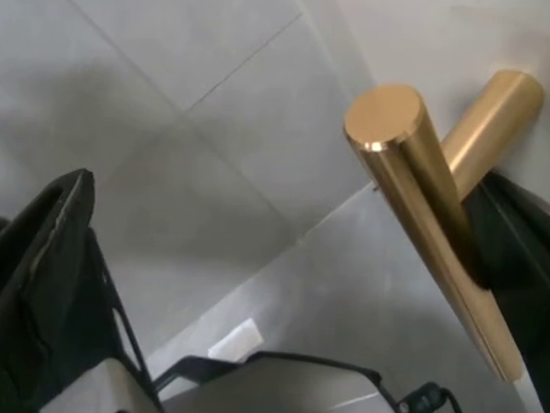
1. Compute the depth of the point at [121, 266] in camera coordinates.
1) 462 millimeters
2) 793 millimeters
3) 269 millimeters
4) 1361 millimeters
2
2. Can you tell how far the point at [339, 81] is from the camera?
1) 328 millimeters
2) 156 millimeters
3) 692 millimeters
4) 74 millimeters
3
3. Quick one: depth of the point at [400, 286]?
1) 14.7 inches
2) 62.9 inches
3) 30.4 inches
3
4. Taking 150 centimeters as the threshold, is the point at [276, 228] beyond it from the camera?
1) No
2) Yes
1
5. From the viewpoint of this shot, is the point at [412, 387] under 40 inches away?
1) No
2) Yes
2
